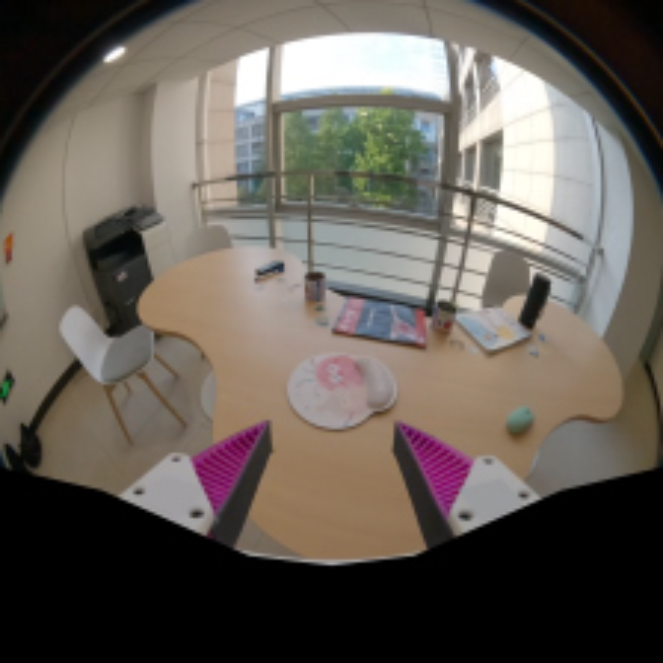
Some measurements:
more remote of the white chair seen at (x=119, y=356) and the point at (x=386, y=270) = point at (x=386, y=270)
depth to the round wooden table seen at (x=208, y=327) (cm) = 78
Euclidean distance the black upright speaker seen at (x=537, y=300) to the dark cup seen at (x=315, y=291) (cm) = 83
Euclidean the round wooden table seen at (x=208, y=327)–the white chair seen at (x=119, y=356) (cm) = 79
